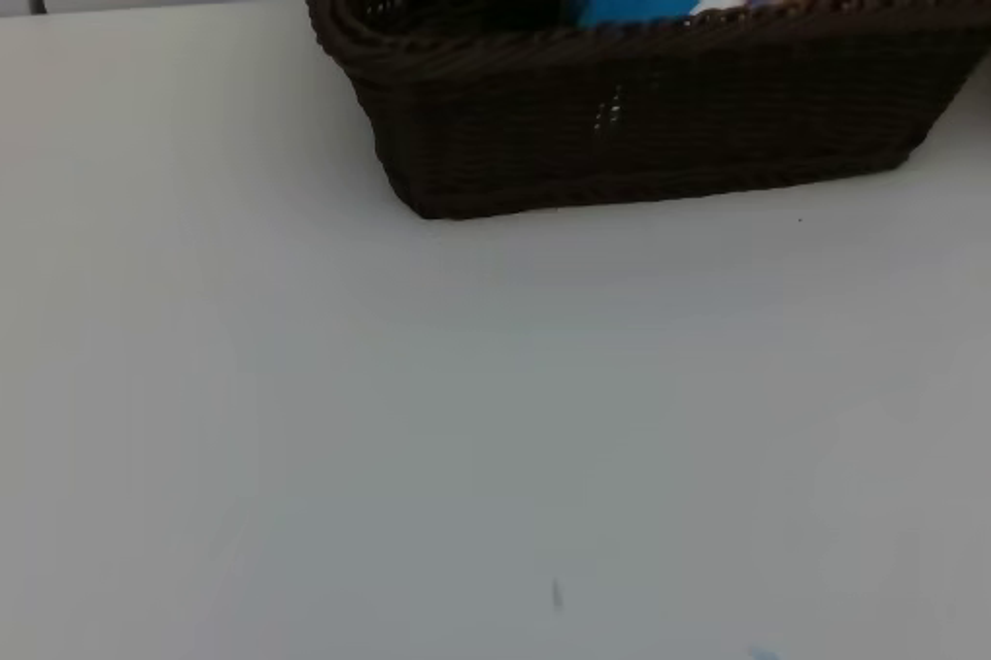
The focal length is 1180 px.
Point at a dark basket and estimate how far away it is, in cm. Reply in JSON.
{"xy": [665, 117], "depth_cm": 50.1}
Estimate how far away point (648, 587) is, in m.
0.432
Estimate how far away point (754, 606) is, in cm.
42.6
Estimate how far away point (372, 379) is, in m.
0.492
